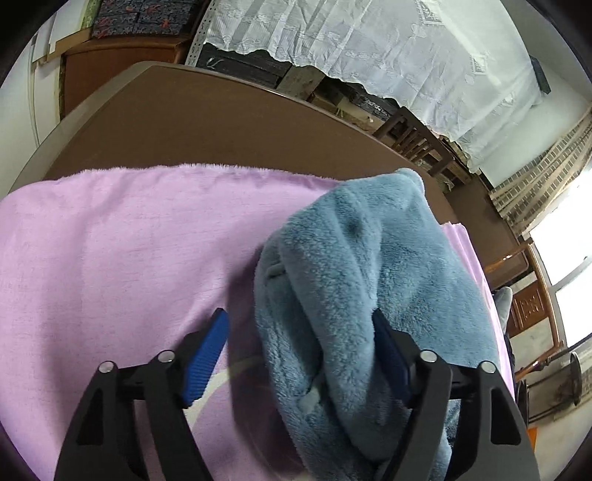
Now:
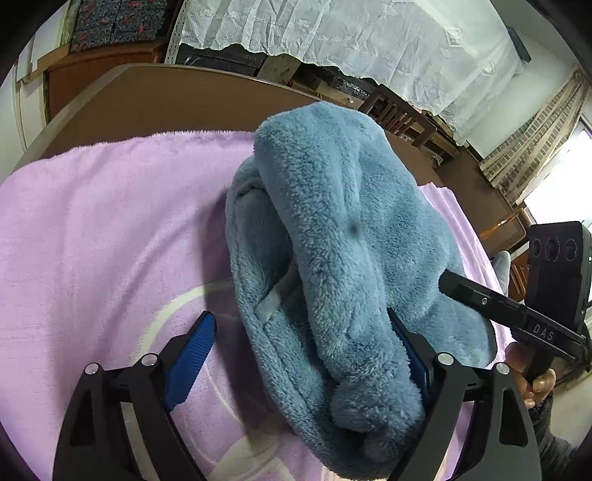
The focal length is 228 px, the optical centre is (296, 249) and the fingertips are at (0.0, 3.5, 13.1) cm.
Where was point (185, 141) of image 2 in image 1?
[217, 177]
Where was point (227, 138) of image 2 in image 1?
[263, 177]
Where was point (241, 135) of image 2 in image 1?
[278, 174]
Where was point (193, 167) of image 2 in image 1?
[227, 210]
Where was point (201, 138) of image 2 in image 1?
[235, 174]
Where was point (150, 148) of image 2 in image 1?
[177, 183]
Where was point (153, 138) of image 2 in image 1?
[181, 170]
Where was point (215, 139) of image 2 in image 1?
[250, 176]
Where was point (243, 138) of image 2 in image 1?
[280, 177]
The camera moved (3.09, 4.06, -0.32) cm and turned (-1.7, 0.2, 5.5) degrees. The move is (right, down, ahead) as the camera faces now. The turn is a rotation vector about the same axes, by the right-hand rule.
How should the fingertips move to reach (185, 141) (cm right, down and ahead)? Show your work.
In image 1: (217, 177)
Lens distortion: too large to triangulate
Depth ≈ 17.9 cm
Right of the camera ≈ -10.4 cm
Down from the camera ≈ -10.2 cm
Offset = (right, down, depth) - fingertips = (-10.4, -10.2, 17.9) - (0.0, 3.5, 13.1) = (-10.4, -13.7, 4.8) cm
Between the fingers? no
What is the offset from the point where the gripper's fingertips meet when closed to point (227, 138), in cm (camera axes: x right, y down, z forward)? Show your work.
In image 1: (263, 177)
Lens distortion: too large to triangulate
Depth ≈ 20.4 cm
Right of the camera ≈ -6.9 cm
Down from the camera ≈ -11.2 cm
Offset = (right, down, depth) - fingertips = (-6.9, -11.2, 20.4) - (0.0, 3.5, 13.1) = (-6.9, -14.7, 7.3) cm
Between the fingers? no
